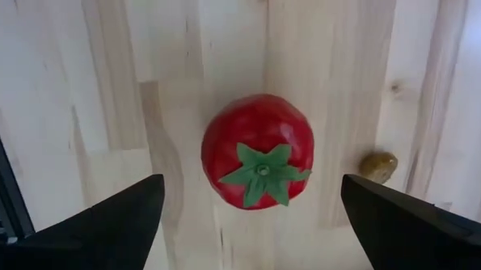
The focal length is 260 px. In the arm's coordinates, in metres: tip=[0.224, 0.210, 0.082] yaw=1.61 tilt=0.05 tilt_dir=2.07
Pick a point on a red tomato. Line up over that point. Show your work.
Red tomato: pixel (259, 162)
Spot straight below the gripper: (252, 160)
Gap right in the image ≈ 0.003 m
Gap up in the image ≈ -0.001 m
Image right, in the arm's axes = (cos(yaw), sin(yaw)) = (cos(1.61), sin(1.61)) = (-0.039, 0.999)
Image up, in the arm's axes = (-sin(yaw), cos(yaw)) = (-0.999, -0.039)
Move = gap right · image right + gap up · image up = 0.003 · (-0.039, 0.999) + (-0.001) · (-0.999, -0.039) = (0.001, 0.003) m
Target = tip + move = (0.224, 0.210) + (0.001, 0.003) = (0.225, 0.213) m
Length of the move = √(0.001² + 0.003²) = 0.003 m
Already lined up (within 0.02 m)? 0.003 < 0.02, so yes
